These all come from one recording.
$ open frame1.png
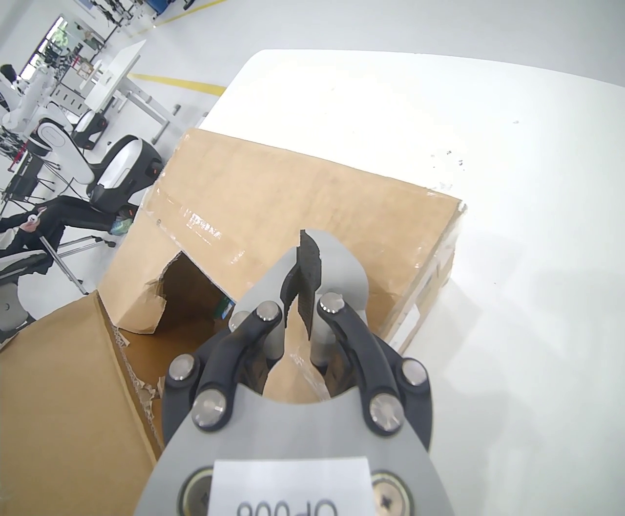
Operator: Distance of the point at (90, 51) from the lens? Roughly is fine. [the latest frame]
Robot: 4.2m
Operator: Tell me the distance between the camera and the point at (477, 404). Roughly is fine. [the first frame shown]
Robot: 0.2m
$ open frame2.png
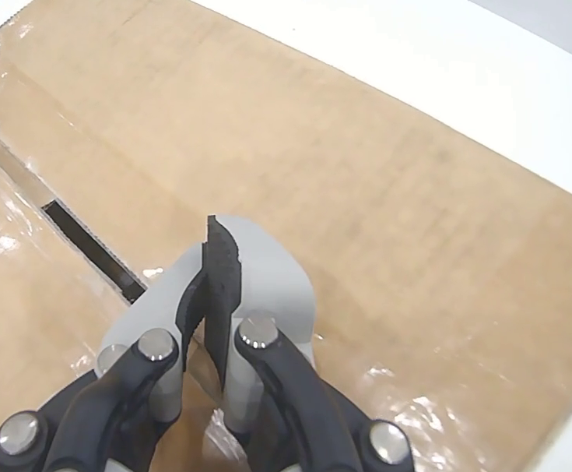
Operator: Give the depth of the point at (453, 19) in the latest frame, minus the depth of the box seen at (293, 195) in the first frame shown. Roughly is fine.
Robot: 0.2m
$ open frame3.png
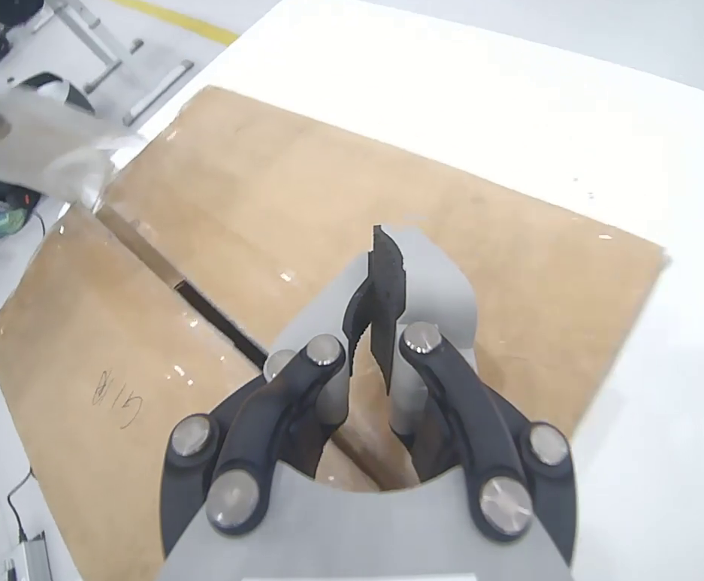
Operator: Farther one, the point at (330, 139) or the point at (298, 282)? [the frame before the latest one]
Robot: the point at (330, 139)
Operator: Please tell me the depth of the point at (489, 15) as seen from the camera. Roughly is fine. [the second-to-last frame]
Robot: 0.4m
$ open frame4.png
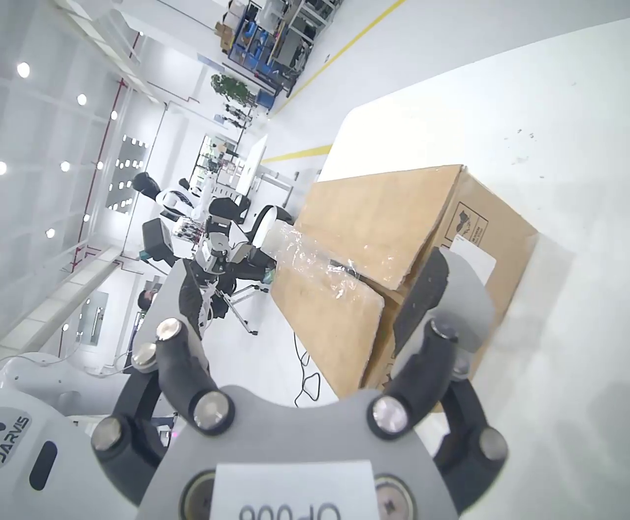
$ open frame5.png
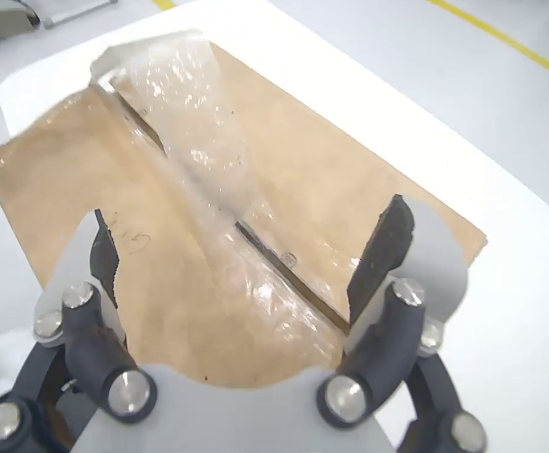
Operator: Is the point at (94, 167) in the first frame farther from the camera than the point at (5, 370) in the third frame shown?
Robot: yes
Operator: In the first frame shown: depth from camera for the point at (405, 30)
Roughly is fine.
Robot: 1.2m
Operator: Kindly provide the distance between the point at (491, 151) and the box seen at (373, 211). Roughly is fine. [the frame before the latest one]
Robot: 0.2m
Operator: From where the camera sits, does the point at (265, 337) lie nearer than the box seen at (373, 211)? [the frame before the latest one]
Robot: no
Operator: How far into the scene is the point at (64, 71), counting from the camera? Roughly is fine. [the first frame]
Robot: 3.2m
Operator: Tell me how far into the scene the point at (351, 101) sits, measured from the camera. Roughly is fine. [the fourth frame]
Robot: 2.2m
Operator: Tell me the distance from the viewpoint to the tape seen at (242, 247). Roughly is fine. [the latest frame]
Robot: 0.2m
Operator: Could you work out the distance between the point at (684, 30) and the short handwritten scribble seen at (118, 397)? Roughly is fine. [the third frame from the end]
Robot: 1.7m
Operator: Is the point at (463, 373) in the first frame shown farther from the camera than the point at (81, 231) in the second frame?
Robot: yes
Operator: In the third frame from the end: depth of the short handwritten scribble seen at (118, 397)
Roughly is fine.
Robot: 0.2m
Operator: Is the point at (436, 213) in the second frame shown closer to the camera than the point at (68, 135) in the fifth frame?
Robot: yes
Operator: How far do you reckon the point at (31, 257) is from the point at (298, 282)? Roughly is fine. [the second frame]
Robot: 0.1m
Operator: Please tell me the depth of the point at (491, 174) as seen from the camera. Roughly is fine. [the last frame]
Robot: 0.4m
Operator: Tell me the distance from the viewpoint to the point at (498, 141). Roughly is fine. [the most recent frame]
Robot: 1.3m
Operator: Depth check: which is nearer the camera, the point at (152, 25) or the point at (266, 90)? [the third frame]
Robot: the point at (266, 90)
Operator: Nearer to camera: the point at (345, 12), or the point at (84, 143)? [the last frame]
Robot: the point at (84, 143)
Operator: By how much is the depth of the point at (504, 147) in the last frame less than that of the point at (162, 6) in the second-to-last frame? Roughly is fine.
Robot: 3.1m
